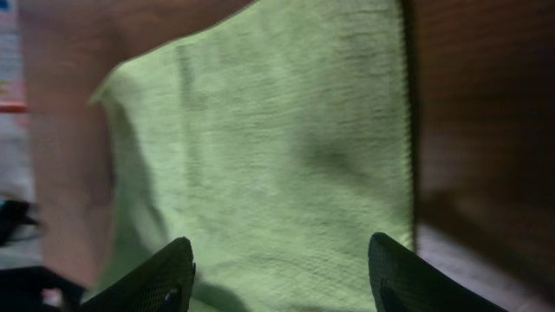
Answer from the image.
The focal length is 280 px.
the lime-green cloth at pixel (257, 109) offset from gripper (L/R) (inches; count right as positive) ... -0.4
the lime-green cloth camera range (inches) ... 6.2
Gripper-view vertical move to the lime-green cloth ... up
